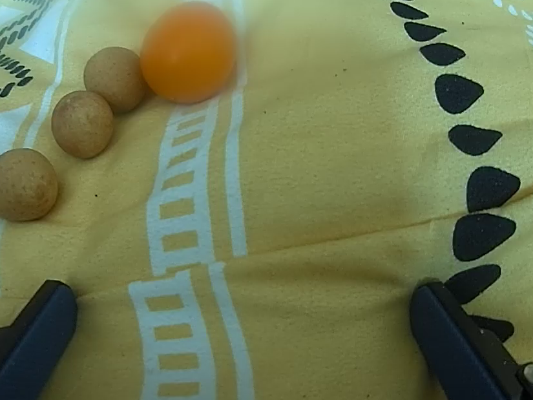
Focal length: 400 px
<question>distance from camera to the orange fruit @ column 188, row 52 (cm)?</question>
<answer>12.3</answer>
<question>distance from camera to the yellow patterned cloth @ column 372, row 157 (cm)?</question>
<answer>10.3</answer>
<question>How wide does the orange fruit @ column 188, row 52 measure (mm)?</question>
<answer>34</answer>
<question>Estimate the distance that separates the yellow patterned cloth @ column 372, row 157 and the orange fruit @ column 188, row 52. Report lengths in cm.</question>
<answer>6.6</answer>
